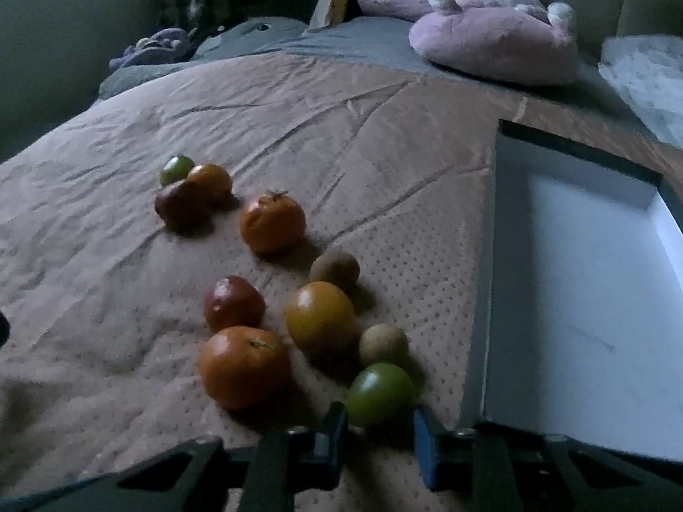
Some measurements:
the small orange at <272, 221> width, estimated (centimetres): 4
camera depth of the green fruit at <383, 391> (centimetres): 15
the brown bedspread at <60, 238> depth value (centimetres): 22
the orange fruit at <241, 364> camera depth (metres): 0.15
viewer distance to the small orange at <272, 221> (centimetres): 22
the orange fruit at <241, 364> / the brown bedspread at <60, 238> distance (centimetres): 20
